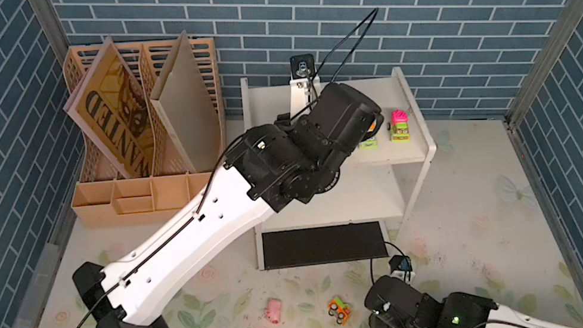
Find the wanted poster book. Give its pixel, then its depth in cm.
(110, 101), 94.5 cm
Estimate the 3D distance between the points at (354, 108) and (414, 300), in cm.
31.3
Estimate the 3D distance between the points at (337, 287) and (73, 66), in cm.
77.2
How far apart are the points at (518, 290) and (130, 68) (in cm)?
98.9
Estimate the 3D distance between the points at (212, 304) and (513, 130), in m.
0.974
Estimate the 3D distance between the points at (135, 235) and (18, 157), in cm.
29.2
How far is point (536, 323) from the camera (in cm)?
52.6
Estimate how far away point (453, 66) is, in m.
1.141
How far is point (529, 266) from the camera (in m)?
0.959
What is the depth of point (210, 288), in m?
0.928
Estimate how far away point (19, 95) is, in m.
0.926
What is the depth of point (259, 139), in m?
0.460
